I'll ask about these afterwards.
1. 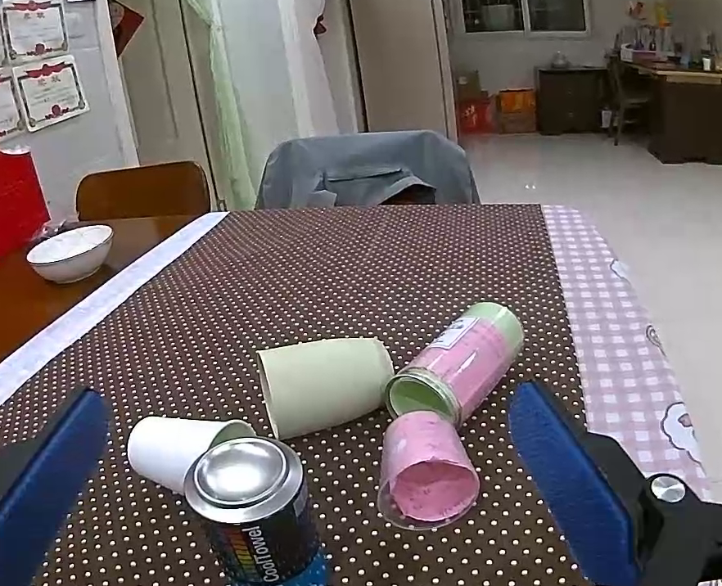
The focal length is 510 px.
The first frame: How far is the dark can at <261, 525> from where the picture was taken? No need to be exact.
23 centimeters

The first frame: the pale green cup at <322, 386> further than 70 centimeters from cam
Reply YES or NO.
NO

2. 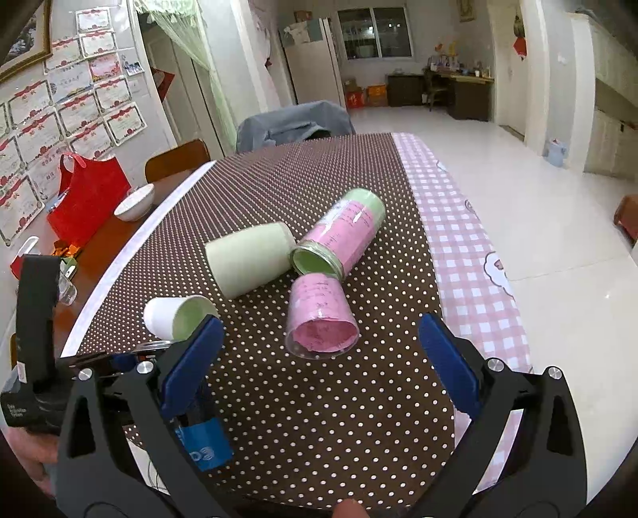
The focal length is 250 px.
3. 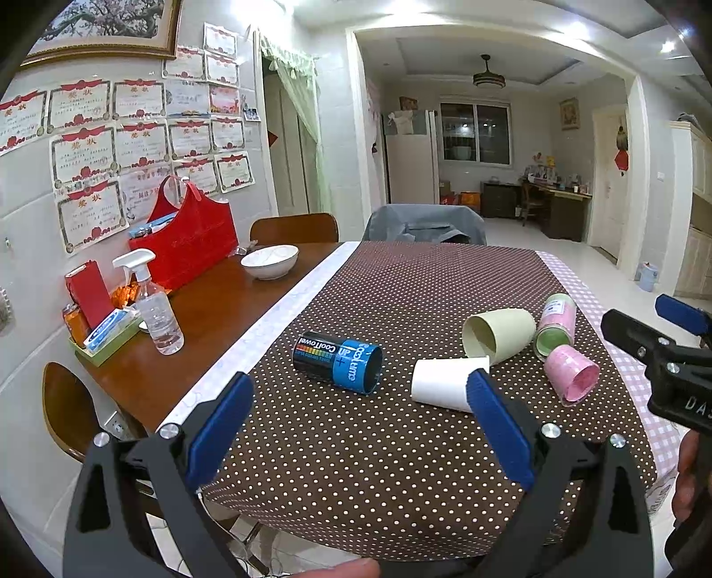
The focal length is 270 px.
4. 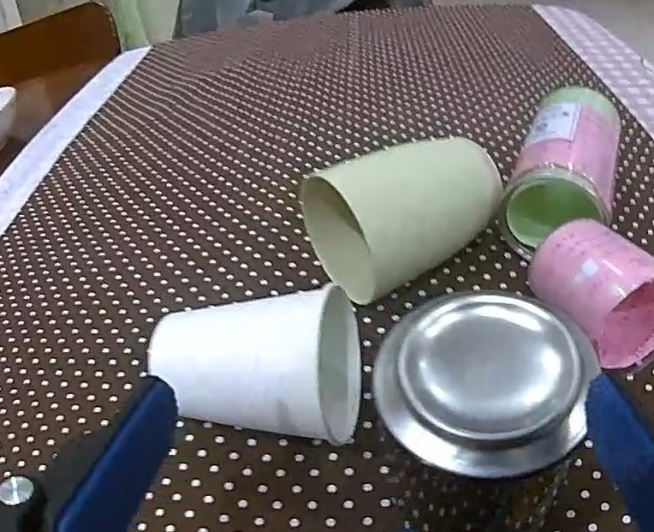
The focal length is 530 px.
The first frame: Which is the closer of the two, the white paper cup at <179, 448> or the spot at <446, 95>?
The white paper cup at <179, 448>

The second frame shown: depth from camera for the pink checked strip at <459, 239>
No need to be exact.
31 centimeters

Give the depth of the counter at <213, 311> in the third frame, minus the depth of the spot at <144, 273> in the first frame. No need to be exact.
-17 centimeters

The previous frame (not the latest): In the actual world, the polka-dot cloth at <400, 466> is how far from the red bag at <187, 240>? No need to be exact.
90 centimeters

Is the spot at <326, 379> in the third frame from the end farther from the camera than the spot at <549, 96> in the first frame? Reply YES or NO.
NO

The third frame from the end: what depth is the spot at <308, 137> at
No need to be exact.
92 centimeters

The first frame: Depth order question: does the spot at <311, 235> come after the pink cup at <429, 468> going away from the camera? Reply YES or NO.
YES

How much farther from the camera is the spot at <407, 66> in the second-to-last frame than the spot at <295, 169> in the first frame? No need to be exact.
193 centimeters

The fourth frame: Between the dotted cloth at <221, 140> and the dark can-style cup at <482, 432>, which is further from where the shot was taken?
The dotted cloth

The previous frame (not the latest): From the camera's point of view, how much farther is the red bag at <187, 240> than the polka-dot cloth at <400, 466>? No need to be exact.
53 centimeters

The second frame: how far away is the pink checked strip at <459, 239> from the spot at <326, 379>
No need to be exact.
26 centimeters

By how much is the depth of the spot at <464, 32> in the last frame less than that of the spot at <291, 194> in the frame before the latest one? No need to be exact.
177 centimeters

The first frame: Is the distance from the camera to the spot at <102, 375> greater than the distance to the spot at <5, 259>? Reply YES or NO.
NO

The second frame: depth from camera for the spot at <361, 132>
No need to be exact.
292 centimeters

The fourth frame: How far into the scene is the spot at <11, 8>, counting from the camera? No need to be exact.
129 centimeters

